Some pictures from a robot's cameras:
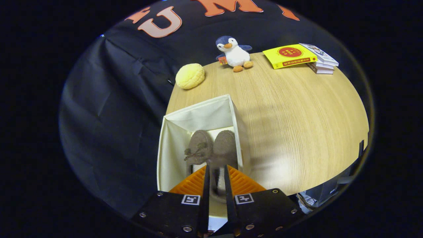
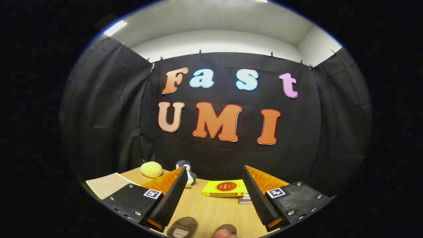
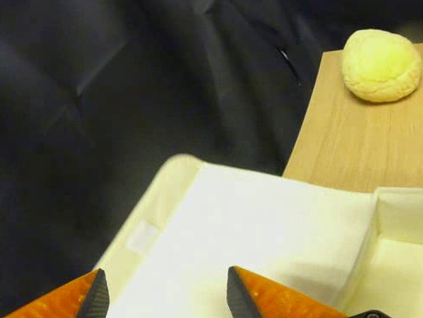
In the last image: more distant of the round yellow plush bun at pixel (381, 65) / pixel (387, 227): round yellow plush bun at pixel (381, 65)
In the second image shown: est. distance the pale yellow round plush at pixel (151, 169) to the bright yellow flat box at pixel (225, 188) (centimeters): 49.9
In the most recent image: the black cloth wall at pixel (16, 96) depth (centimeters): 46.6
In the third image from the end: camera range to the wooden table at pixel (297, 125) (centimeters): 27.1
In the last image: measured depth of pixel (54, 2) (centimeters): 49.1
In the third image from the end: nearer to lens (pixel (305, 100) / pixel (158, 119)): pixel (305, 100)
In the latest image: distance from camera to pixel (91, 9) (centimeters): 55.0
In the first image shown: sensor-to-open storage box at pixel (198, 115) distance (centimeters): 26.8
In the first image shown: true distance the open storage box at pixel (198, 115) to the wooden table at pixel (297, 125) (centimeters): 30.5
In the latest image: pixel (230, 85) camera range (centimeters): 88.6
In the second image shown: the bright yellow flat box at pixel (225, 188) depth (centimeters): 50.2
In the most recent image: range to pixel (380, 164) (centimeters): 40.5
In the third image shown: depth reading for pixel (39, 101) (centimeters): 50.2
